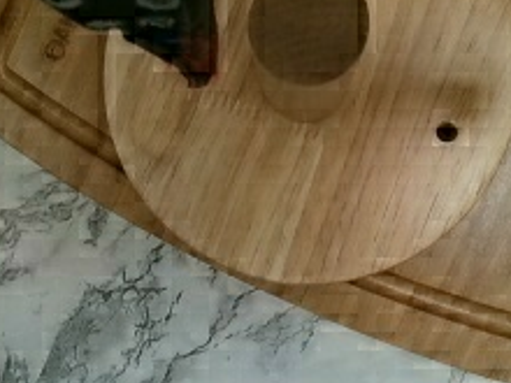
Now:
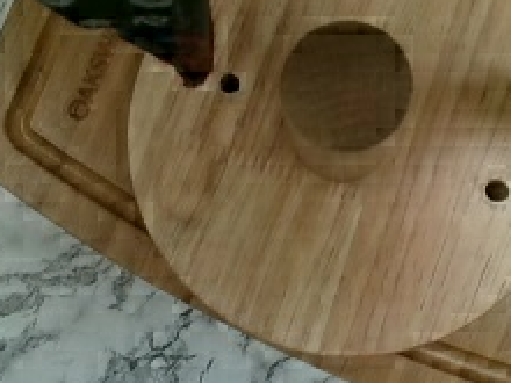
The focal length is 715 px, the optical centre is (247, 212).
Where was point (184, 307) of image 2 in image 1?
[156, 242]
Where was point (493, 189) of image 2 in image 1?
[443, 130]
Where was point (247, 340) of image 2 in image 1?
[215, 273]
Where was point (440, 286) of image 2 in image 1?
[392, 220]
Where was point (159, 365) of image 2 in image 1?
[131, 297]
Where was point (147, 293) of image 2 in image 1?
[120, 229]
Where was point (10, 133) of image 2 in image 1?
out of view
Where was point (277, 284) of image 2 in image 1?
[243, 217]
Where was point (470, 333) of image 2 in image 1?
[418, 264]
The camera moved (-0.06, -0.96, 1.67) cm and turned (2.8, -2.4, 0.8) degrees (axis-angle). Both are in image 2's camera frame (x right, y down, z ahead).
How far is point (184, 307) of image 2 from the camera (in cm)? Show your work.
Match in image 1: (156, 242)
Lens distortion: small
Without the rotation = (156, 242) rotated by (-2.8, 2.4, -0.8) degrees = (187, 278)
Parallax in y = 278 - 307 = -29 px
Pixels from centre = 278 - 212 = 66 px
Depth = (focal length × move down - pixels from centre × move ahead) / parallax = (715 × (-0.96) - 66 × 1.67) / (-29) = (-686.4 - 110.22) / (-29) = -796.62 / (-29) = 27.5 cm
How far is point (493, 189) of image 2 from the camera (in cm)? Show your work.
Match in image 1: (443, 130)
Lens distortion: small
Without the rotation = (443, 130) rotated by (-2.8, 2.4, -0.8) degrees = (474, 161)
Parallax in y = 161 - 189 = -28 px
Pixels from centre = 161 - 212 = -51 px
Depth = (focal length × move down - pixels from centre × move ahead) / parallax = (715 × (-0.96) - (-51) × 1.67) / (-28) = (-686.4 - (-85.17)) / (-28) = -601.23 / (-28) = 21.5 cm
